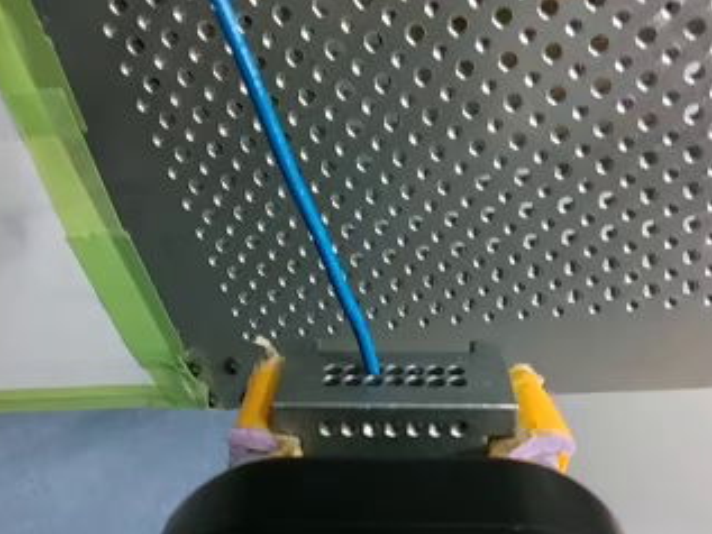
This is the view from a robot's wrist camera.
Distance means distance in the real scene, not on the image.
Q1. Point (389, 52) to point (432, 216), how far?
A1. 9.0 centimeters

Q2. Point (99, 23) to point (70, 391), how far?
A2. 30.1 centimeters

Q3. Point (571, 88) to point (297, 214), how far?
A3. 16.0 centimeters

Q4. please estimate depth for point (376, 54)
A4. 32.5 centimeters

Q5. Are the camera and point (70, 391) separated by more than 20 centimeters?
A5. yep

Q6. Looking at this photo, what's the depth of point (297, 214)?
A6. 38.4 centimeters

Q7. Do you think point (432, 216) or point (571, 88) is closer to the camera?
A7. point (571, 88)

